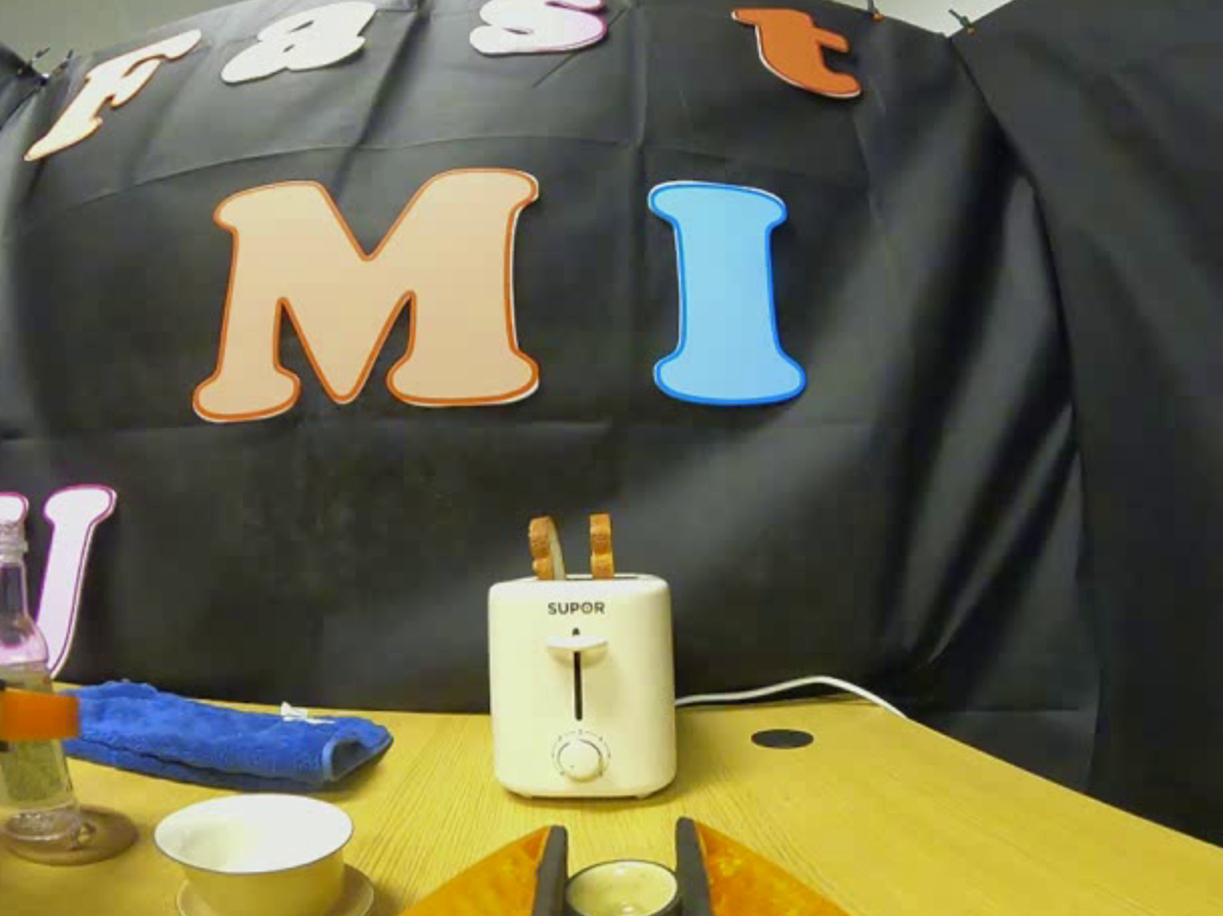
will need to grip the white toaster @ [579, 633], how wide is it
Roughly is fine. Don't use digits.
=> Thirteen centimetres
